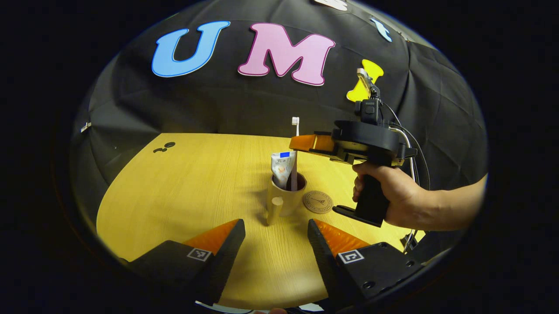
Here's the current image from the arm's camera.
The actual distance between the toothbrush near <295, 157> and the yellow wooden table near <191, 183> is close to 29.6 cm.
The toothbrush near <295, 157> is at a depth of 24.9 cm.
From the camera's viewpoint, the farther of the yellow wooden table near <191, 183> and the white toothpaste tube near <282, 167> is the yellow wooden table.
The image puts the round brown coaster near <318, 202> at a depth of 36.5 cm.
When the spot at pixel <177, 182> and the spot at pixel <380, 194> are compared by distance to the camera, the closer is the spot at pixel <380, 194>.
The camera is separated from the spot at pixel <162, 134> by 50.7 cm.
